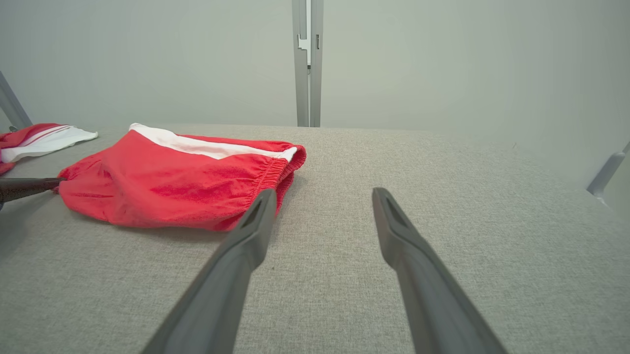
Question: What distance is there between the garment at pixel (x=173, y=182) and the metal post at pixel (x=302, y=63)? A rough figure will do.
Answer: 55 cm

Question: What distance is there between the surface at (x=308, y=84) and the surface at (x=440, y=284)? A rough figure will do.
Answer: 72 cm

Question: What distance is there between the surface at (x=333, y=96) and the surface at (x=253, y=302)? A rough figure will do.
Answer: 64 cm

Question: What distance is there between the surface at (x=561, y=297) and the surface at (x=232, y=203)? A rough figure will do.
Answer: 29 cm

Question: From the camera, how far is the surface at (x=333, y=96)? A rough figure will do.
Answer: 72 cm

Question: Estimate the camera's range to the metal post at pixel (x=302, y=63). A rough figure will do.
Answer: 68 cm

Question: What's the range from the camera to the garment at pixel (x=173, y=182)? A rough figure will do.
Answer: 24 cm

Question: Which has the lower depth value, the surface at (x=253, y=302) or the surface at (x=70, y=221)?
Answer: The surface at (x=253, y=302)

